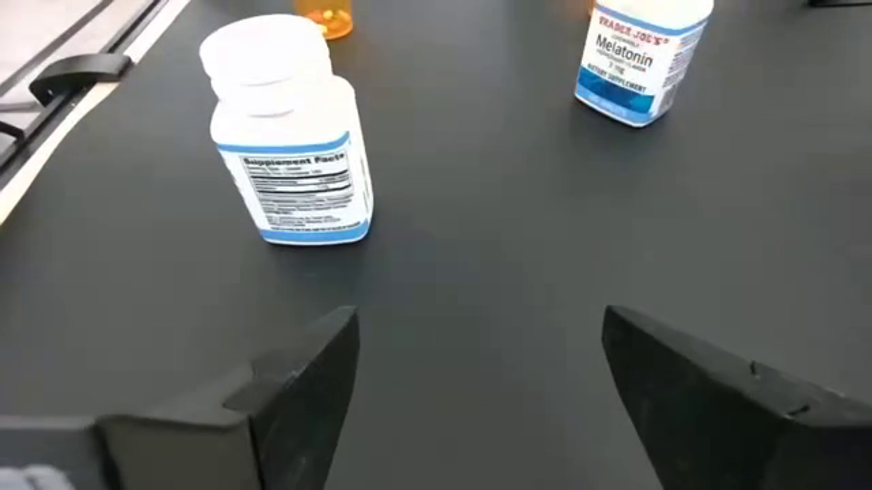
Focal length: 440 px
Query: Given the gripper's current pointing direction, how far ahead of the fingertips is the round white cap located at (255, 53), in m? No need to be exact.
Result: 0.06 m
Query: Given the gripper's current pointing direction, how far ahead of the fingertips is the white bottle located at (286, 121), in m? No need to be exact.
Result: 0.06 m
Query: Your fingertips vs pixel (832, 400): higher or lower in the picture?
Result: higher
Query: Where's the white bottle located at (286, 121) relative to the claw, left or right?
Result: left
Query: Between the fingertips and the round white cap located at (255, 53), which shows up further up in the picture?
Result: the round white cap located at (255, 53)
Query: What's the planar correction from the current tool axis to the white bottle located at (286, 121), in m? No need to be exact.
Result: left: 0.06 m and up: 0.04 m
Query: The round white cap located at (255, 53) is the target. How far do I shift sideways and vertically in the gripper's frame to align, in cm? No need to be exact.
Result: left: 7 cm and up: 6 cm
